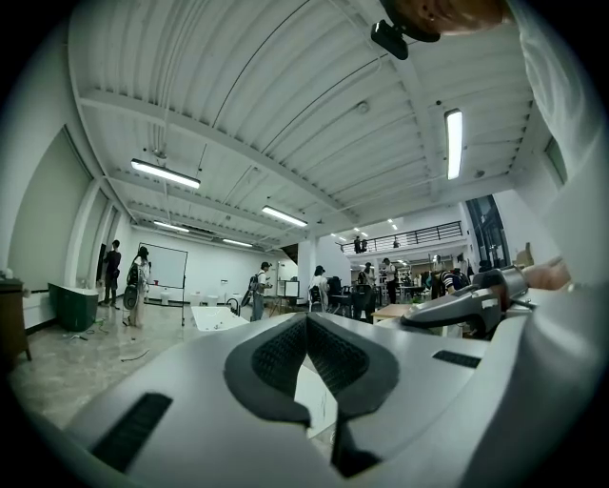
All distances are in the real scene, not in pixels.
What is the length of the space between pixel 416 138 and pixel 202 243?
22.124 ft

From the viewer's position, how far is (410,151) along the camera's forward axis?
162.8 centimetres

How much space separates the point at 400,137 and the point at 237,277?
21.170 feet

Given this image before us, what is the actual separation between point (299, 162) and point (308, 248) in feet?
10.498

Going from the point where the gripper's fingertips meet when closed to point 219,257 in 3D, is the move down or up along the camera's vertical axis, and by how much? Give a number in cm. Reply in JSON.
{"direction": "down", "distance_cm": 53.7}

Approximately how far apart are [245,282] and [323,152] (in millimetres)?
5633

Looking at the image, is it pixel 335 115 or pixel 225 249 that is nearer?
pixel 335 115

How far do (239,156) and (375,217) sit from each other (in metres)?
3.290

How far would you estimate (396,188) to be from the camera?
2.489 m

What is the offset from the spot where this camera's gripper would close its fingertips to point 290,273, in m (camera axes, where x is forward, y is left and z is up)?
(5.762, 0.598, -1.194)

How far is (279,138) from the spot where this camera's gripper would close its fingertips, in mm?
2144

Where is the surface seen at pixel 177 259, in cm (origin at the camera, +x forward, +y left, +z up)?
(289.0, 318.7, -41.6)

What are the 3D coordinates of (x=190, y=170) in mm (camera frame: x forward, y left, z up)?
(2035, 2070, 1326)

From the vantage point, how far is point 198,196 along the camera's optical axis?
2.867 m

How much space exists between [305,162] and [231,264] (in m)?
5.052

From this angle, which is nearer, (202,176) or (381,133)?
(381,133)

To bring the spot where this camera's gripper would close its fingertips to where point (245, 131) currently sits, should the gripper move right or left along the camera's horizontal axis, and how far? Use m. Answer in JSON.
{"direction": "left", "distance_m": 0.779}

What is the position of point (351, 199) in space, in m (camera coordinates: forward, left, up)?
(3.092, -1.057, 0.985)

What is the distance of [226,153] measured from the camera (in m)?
1.833

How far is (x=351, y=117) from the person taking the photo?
1.321m

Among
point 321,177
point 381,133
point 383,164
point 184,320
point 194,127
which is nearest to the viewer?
point 194,127

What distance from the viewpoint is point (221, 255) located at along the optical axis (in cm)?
531.5

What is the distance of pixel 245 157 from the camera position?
5.557ft

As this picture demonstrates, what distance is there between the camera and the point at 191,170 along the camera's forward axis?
2.045m

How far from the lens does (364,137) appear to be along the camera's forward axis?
157.4 centimetres

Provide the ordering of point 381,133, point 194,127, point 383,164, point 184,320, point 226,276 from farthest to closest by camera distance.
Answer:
point 226,276 > point 184,320 > point 383,164 > point 381,133 > point 194,127
